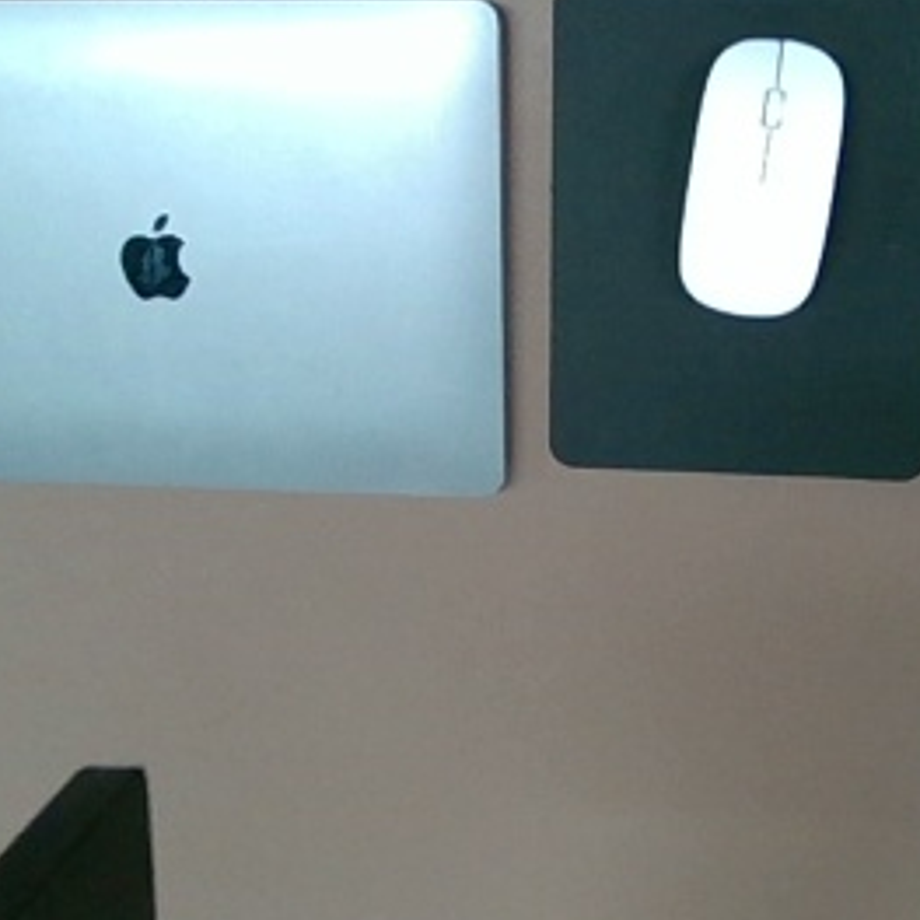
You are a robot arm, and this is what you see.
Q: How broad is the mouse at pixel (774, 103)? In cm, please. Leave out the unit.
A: 5.9
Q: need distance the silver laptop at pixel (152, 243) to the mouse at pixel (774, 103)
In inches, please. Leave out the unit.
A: 10.7
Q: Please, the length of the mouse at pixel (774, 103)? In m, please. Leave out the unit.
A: 0.113
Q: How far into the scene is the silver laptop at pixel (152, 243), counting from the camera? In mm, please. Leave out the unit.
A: 582
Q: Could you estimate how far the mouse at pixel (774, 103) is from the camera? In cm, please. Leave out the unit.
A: 54.2
